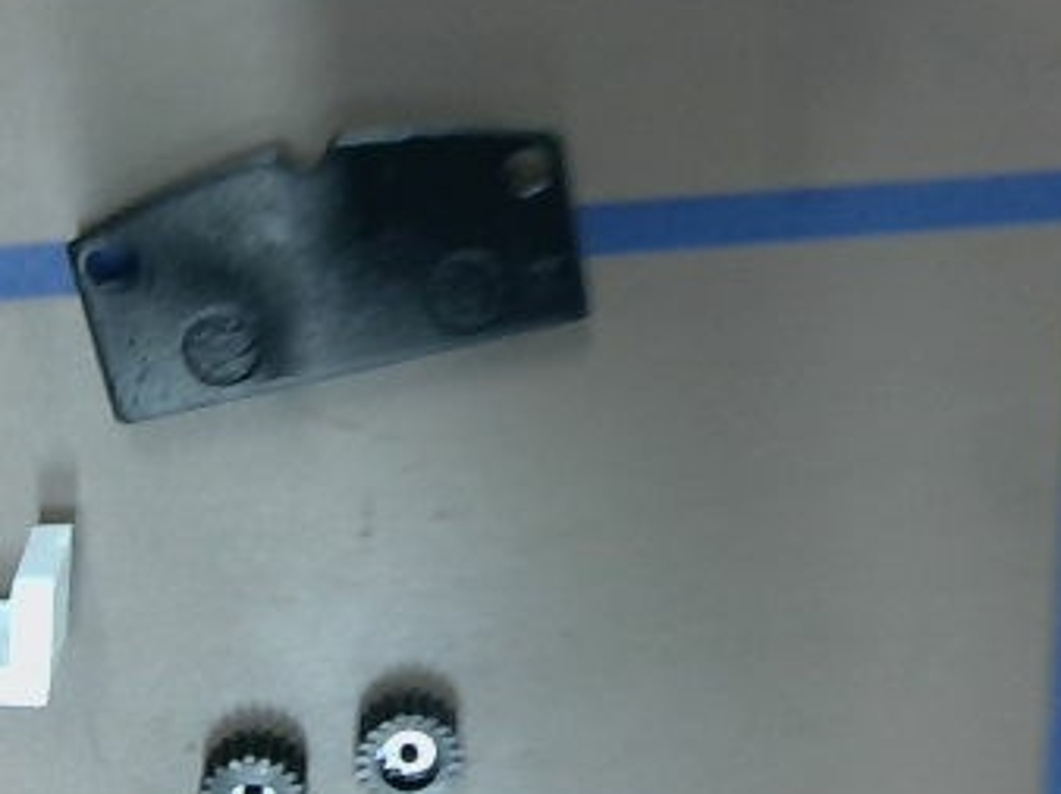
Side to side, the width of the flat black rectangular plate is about 0.040 m.
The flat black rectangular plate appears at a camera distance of 0.261 m.
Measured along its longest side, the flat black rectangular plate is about 0.089 m.
